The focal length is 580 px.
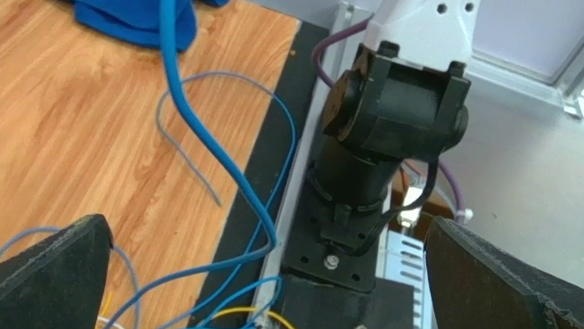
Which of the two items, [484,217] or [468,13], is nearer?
[468,13]

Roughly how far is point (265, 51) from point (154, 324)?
33.4 centimetres

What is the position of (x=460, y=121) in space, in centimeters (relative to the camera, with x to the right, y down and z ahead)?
(11.2, -2.9, 39.2)

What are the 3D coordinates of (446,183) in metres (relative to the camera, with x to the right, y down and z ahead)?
(0.142, 0.017, 0.541)

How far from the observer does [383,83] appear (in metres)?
0.369

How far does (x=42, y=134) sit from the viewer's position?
449 mm

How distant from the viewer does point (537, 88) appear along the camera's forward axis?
0.709 m

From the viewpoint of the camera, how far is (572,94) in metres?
0.716

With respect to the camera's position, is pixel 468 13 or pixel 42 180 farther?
pixel 42 180

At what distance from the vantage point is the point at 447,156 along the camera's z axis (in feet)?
1.861

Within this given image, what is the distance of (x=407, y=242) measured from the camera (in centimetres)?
47.8

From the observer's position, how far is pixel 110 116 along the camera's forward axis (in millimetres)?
484

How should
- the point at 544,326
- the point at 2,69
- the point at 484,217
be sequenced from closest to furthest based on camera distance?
the point at 544,326, the point at 2,69, the point at 484,217

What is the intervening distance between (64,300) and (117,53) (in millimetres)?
462

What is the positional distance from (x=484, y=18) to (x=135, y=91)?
0.425 m

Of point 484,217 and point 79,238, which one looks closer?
point 79,238

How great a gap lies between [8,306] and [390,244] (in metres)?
0.402

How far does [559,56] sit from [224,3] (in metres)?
0.406

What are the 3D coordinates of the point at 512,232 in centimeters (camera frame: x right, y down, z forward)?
(19.5, 6.0, 52.0)

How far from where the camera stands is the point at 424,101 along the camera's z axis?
1.238 ft

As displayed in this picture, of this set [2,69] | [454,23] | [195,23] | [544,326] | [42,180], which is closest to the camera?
[544,326]

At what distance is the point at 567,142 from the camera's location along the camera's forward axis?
646 millimetres

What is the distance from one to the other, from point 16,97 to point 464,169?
408 mm
